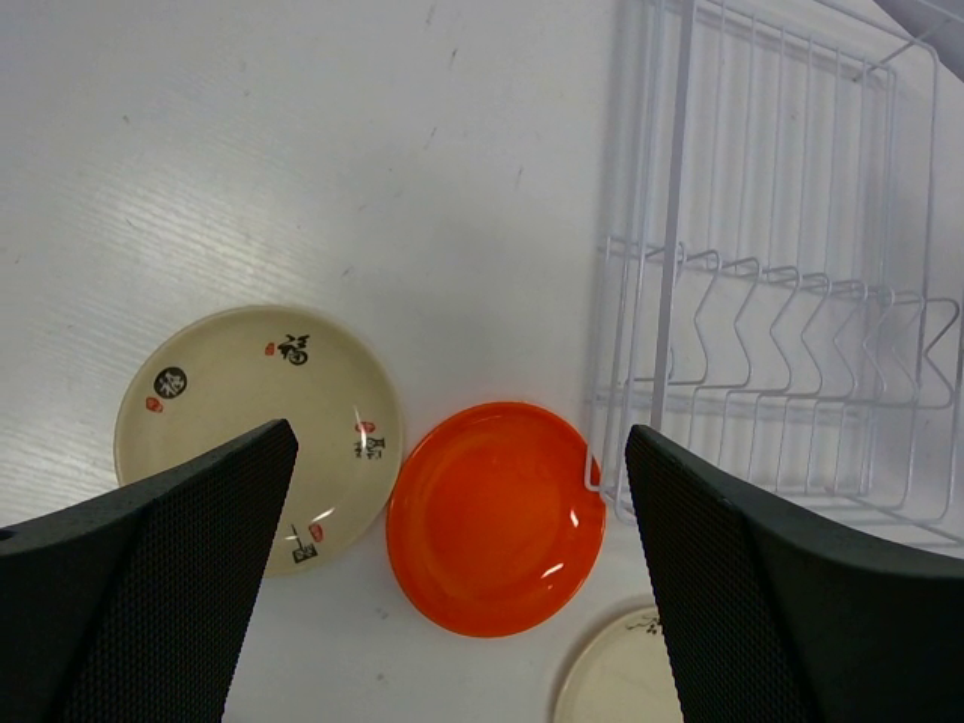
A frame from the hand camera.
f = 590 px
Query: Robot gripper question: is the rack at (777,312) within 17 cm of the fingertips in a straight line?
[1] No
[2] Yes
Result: [1] No
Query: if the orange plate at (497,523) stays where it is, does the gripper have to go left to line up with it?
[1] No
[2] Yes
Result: [1] No
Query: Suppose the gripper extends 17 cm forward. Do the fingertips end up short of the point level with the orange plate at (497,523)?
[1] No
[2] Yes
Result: [1] No
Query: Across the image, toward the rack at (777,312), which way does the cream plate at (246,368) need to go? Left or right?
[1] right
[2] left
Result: [1] right
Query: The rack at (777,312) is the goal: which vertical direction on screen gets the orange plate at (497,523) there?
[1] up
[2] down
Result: [1] up
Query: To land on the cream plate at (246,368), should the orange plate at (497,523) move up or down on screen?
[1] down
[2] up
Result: [2] up
